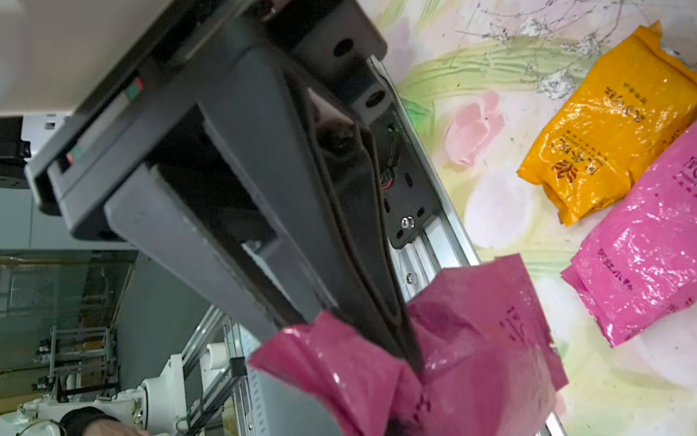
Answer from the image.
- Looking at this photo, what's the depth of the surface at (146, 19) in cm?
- 10.3cm.
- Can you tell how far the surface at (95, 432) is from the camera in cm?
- 73.6cm.
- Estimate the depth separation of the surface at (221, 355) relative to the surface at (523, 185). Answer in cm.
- 48.0cm.
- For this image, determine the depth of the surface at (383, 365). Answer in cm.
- 8.9cm.
